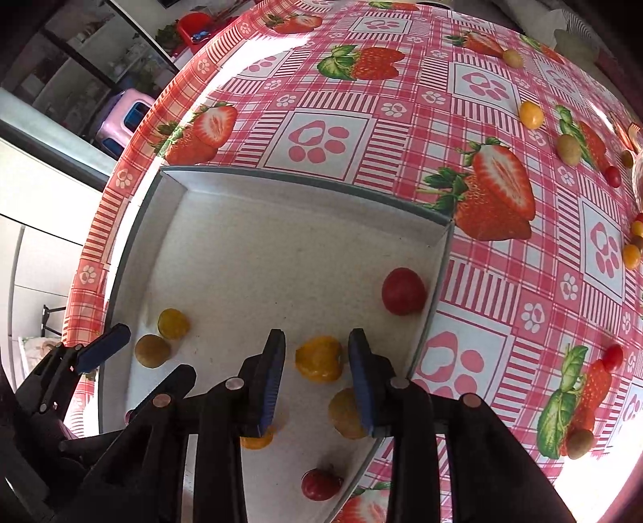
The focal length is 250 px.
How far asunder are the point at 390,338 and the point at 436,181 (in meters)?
0.101

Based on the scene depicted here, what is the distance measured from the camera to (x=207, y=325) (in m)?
0.155

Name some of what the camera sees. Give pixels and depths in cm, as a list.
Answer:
- yellow fruit (320, 359): 11.0 cm

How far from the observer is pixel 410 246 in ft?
0.427

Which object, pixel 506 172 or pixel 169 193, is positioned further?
pixel 169 193

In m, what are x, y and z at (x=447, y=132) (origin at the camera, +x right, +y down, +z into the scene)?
(0.097, -0.104, 0.140)

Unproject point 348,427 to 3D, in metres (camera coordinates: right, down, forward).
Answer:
(0.016, 0.073, 0.101)

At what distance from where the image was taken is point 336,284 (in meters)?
0.138

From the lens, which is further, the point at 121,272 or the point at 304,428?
the point at 121,272

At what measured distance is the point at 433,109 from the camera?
0.146 meters

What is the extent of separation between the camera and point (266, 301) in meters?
0.147

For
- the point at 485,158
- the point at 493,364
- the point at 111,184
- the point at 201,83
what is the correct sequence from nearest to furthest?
the point at 493,364 < the point at 485,158 < the point at 111,184 < the point at 201,83

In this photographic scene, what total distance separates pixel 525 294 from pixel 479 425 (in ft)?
0.335

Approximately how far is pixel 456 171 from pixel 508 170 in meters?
0.045

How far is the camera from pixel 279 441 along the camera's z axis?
0.127 metres

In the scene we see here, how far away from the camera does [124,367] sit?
0.168 m

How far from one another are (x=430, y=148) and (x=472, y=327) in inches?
4.71

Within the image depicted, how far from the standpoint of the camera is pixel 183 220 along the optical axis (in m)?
0.182
